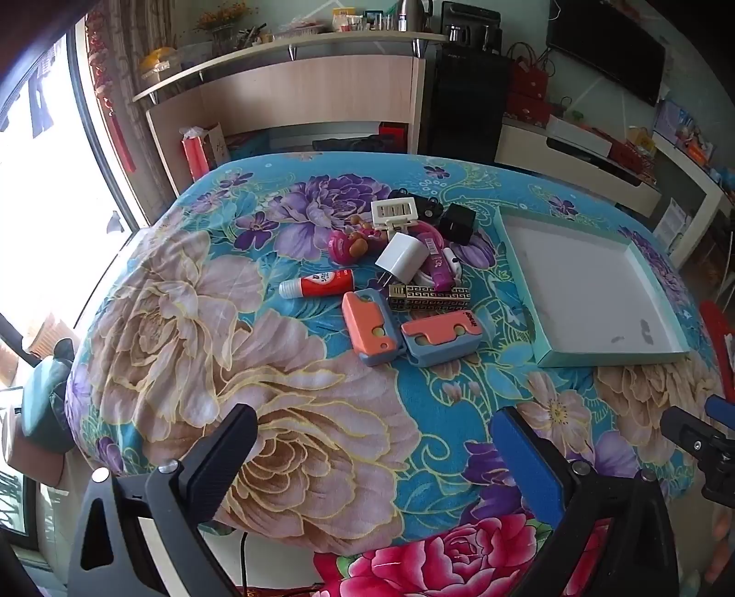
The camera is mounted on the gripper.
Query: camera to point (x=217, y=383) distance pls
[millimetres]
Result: Roughly 228 mm
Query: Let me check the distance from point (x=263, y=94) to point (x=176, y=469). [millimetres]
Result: Roughly 1724 mm
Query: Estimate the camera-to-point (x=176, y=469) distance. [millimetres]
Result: Roughly 61 mm
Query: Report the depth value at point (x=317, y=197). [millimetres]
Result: Roughly 389 mm
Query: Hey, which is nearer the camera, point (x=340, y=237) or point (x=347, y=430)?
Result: Point (x=347, y=430)
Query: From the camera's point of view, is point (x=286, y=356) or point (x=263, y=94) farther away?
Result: Point (x=263, y=94)
